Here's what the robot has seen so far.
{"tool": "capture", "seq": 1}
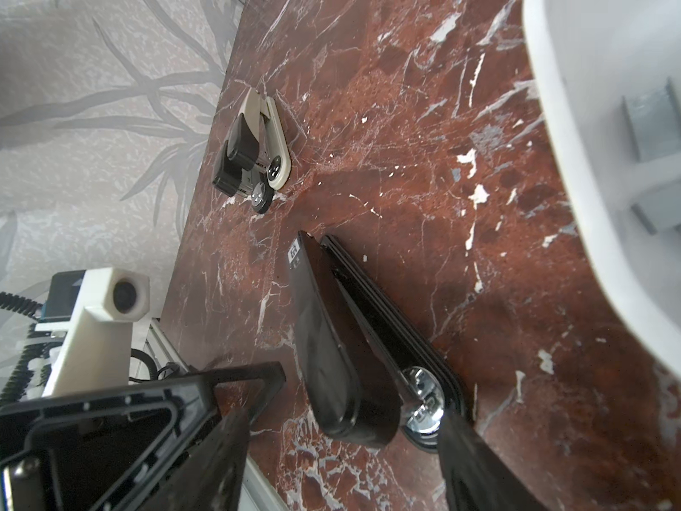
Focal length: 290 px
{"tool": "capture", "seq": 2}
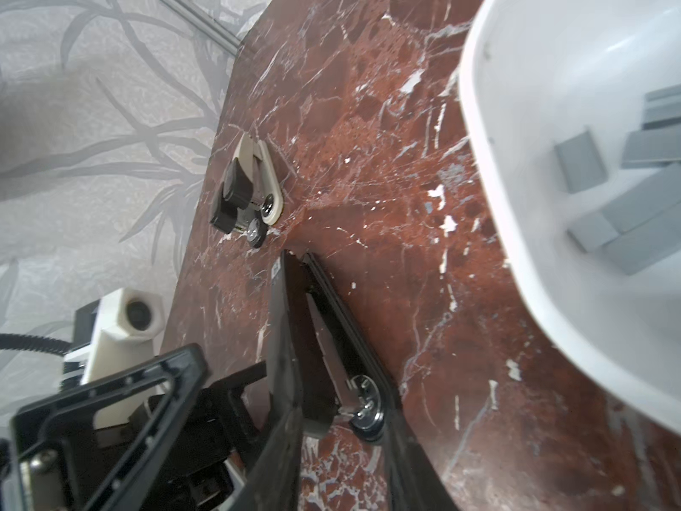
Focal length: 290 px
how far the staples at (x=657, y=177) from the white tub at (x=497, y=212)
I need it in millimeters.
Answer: 76 millimeters.
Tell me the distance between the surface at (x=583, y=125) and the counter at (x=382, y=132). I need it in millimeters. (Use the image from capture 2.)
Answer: 140 millimeters.
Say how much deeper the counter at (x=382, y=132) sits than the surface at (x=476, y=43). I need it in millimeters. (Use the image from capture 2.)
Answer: 131 millimeters.
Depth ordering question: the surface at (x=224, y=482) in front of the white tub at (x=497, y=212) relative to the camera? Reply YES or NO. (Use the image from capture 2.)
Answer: NO.
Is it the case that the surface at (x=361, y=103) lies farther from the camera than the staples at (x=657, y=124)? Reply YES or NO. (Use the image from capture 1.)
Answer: YES.
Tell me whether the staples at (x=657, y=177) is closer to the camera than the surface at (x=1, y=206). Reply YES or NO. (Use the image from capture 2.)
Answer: YES.
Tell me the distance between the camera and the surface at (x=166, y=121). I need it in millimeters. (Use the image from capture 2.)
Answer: 652 millimeters.
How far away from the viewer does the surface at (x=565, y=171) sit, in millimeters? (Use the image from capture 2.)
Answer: 137 millimeters.
